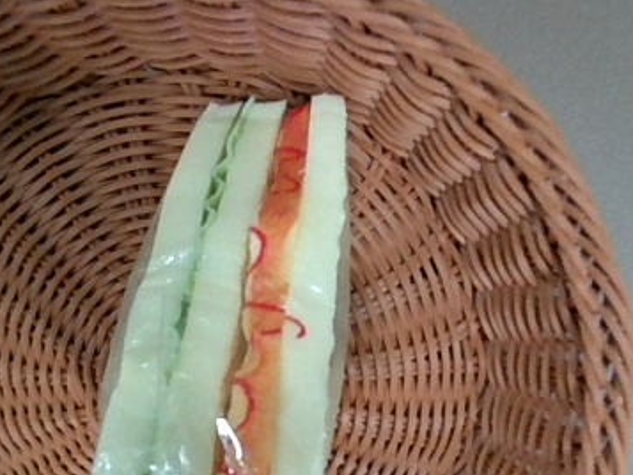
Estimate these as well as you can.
From the viewpoint of this photo, the point at x=580, y=2 is 24.7 cm away.
From the viewpoint of this photo, the point at x=353, y=100 is 22.2 cm away.
From the viewpoint of this photo, the point at x=281, y=55 is 21.9 cm away.
From the viewpoint of this photo, the point at x=492, y=312 is 23.8 cm away.
From the viewpoint of this photo, the point at x=91, y=59 is 22.7 cm away.
